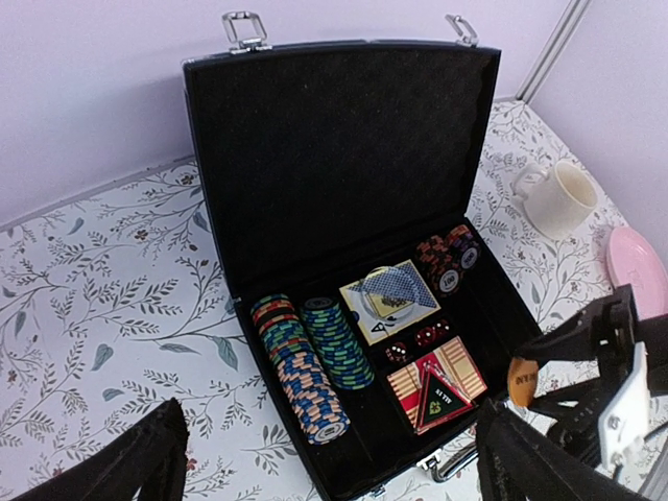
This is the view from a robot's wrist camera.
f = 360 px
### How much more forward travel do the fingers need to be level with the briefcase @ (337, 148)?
23.0 centimetres.

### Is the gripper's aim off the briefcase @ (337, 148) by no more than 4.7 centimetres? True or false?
True.

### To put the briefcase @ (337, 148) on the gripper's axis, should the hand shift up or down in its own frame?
Up.

